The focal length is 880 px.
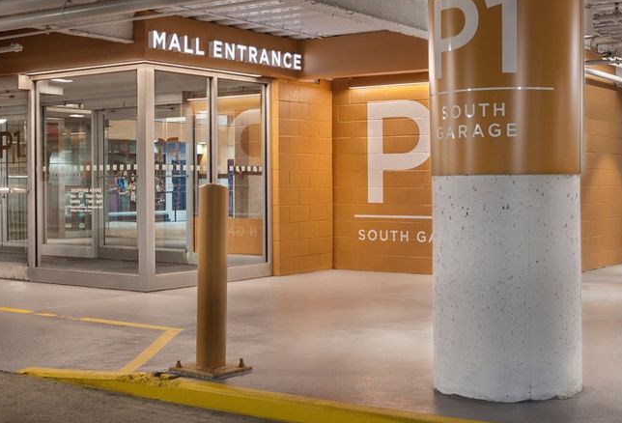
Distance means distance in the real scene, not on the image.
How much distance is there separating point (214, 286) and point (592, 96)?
9649 mm

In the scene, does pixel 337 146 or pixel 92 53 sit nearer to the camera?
pixel 92 53

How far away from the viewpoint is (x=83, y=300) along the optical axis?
10.6 meters

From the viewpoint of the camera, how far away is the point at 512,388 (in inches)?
217

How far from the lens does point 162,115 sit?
11.9m

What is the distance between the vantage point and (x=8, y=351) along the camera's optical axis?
7589 millimetres

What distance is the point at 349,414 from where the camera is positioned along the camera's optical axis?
5.30 meters

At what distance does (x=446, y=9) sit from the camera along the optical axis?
18.5ft

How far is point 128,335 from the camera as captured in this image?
322 inches

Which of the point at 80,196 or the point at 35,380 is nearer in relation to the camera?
the point at 35,380

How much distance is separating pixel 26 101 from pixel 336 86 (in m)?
4.76

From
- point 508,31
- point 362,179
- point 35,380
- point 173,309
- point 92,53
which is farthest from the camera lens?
point 362,179

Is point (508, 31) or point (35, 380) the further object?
point (35, 380)

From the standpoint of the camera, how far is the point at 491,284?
219 inches

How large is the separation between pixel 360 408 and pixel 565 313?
1451 millimetres

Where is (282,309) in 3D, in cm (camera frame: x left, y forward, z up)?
(32, 981, -109)

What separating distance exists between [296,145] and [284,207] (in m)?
0.99

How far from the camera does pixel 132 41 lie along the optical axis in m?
11.1

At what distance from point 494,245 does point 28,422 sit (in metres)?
3.13

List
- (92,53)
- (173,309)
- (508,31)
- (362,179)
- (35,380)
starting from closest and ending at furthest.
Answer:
(508,31) < (35,380) < (173,309) < (92,53) < (362,179)

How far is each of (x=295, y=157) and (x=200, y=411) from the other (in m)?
8.01

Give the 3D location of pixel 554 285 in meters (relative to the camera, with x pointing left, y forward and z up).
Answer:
(-1.54, 5.57, -0.47)

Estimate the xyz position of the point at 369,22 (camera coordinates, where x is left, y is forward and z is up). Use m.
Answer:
(-0.67, 10.16, 2.17)
